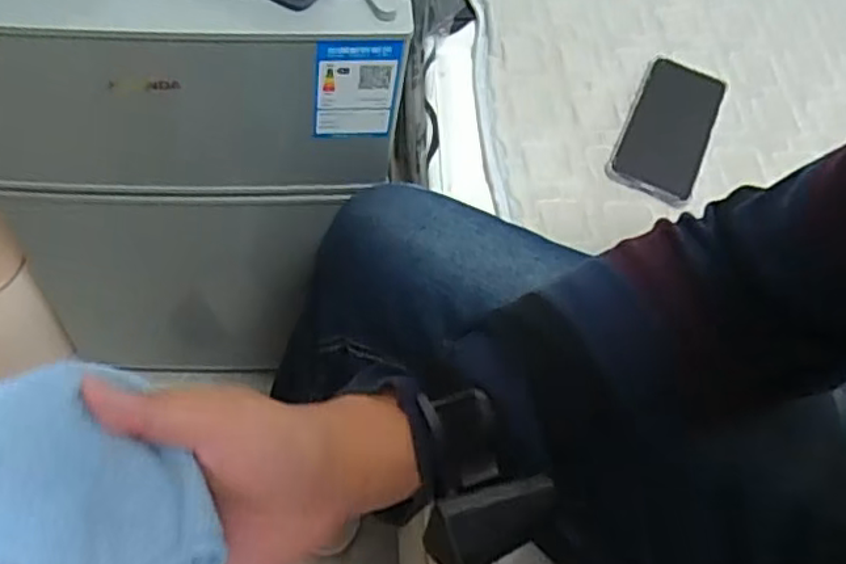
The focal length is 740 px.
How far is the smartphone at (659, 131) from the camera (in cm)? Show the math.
Edges: (695, 69), (644, 192)
Physical size parallel to the image plane ~ 12.6 cm
Size in pixels = sqrt((695 - 644)**2 + (192 - 69)**2) = 133 px
Depth = focal length * physical size / size in pixels = 740 * 12.6 / 133 = 70.1 cm
